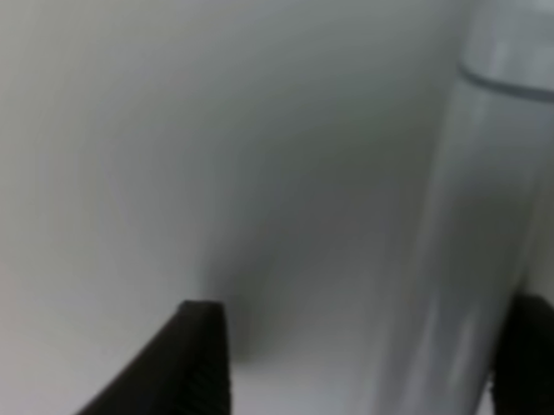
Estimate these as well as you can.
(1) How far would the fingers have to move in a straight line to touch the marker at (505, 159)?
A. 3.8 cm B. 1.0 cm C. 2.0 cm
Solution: A. 3.8 cm
